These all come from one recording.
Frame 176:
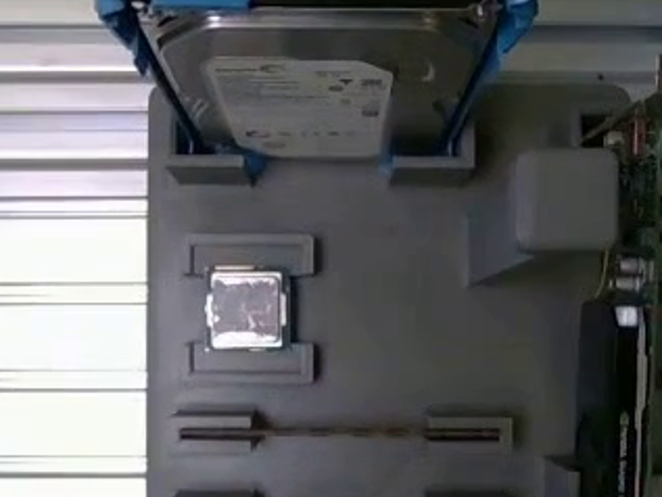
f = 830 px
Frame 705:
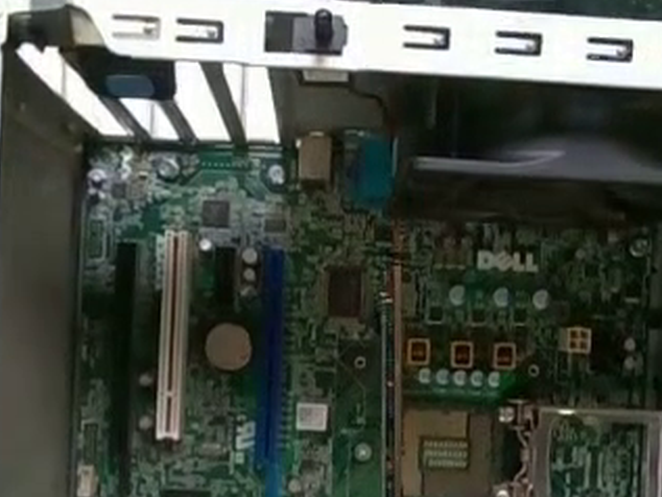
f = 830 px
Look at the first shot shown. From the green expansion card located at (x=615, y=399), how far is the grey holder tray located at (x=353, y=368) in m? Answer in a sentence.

The direct distance between the green expansion card located at (x=615, y=399) and the grey holder tray located at (x=353, y=368) works out to 0.115 m.

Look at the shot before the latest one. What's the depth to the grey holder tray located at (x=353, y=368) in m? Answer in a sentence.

The camera sees the grey holder tray located at (x=353, y=368) at a depth of 0.362 m.

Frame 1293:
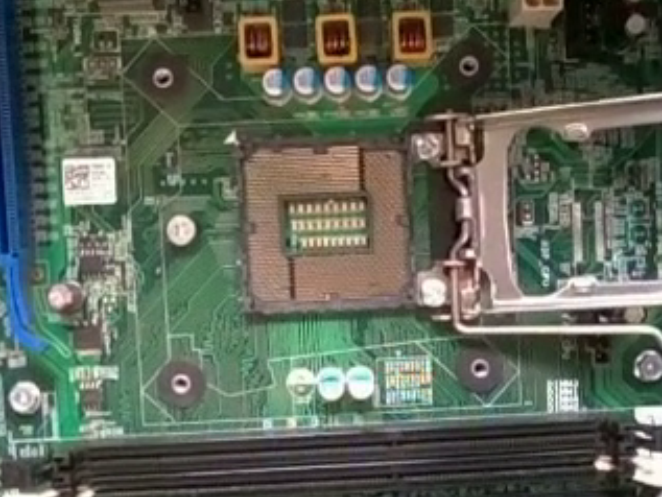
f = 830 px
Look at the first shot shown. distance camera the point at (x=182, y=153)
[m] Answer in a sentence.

From the lens, the point at (x=182, y=153) is about 0.343 m away.

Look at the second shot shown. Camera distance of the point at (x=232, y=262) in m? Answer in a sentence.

Looking through the camera, the point at (x=232, y=262) is about 0.349 m away.

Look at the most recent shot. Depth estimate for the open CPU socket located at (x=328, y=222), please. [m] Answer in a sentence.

The open CPU socket located at (x=328, y=222) lies at roughly 0.207 m from the camera.

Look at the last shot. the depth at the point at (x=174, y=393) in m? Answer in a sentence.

The z-distance from the camera to the point at (x=174, y=393) is 0.205 m.

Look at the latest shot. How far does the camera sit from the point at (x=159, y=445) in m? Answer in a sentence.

The point at (x=159, y=445) appears at a camera distance of 0.199 m.

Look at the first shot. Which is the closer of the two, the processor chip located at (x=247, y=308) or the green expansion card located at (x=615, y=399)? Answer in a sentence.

Between the processor chip located at (x=247, y=308) and the green expansion card located at (x=615, y=399), the one that comes first in depth is the green expansion card.

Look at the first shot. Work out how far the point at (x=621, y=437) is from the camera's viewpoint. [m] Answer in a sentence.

From where the picture was taken, the point at (x=621, y=437) is about 0.290 m away.

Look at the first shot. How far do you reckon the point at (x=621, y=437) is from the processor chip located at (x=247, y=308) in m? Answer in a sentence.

The distance from the point at (x=621, y=437) to the processor chip located at (x=247, y=308) is 0.159 m.

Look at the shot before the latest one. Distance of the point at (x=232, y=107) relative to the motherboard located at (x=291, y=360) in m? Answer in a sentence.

The point at (x=232, y=107) lies at a distance from the motherboard located at (x=291, y=360) of about 0.111 m.

